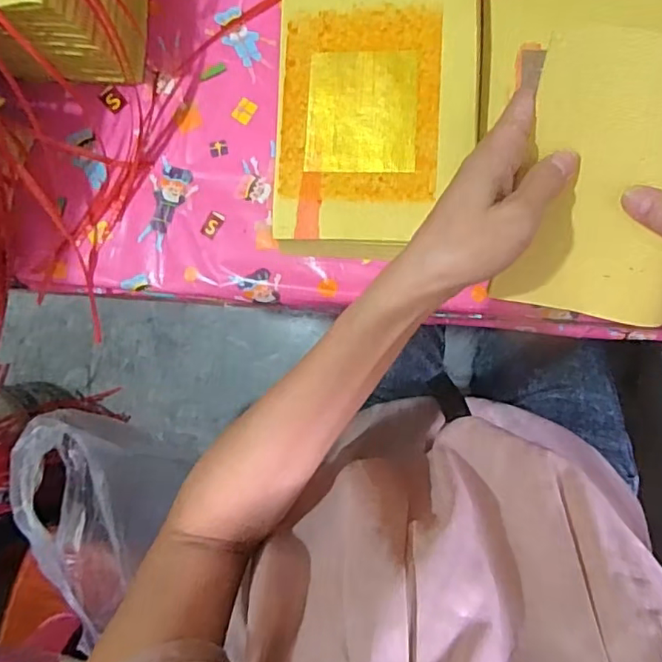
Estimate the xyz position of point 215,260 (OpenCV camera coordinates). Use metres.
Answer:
(-0.099, -0.065, 0.502)

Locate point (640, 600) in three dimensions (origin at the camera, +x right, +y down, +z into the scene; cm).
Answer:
(13.6, 11.6, 24.8)

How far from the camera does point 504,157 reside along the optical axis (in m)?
0.28

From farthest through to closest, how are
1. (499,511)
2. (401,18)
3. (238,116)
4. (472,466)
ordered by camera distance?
(238,116)
(401,18)
(472,466)
(499,511)

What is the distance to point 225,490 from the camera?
1.160 ft

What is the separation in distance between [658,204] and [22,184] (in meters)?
0.47

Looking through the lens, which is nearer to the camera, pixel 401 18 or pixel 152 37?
pixel 401 18

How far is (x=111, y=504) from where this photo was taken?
75.7 centimetres

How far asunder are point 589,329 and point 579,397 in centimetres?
12.7

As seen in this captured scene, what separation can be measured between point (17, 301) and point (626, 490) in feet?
4.50

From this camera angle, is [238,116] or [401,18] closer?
[401,18]

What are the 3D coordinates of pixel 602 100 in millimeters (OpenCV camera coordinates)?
(147, -125, 281)

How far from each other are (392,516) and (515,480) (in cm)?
7.9

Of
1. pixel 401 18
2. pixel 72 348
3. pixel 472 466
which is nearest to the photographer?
pixel 472 466

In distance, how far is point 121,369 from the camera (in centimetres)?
137.4

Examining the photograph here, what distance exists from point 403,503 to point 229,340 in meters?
1.02

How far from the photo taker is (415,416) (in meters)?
0.55

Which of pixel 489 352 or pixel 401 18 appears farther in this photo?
pixel 489 352

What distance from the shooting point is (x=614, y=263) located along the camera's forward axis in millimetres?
320

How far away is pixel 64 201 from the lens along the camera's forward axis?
52.8 centimetres

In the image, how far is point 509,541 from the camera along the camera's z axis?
0.32 meters

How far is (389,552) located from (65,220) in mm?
421

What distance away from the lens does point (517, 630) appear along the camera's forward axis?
0.27m
